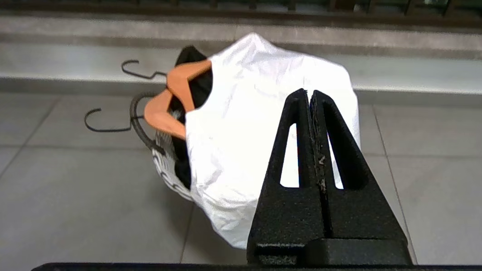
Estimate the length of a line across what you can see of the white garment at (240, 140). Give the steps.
True span ≈ 35.0 cm
Edges: (190, 186), (328, 61)
Span in the image = √((328 - 190)² + (186 - 61)²) = 186 px
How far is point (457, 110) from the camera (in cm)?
109.4
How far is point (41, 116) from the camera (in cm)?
100.9
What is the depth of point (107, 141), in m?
0.951
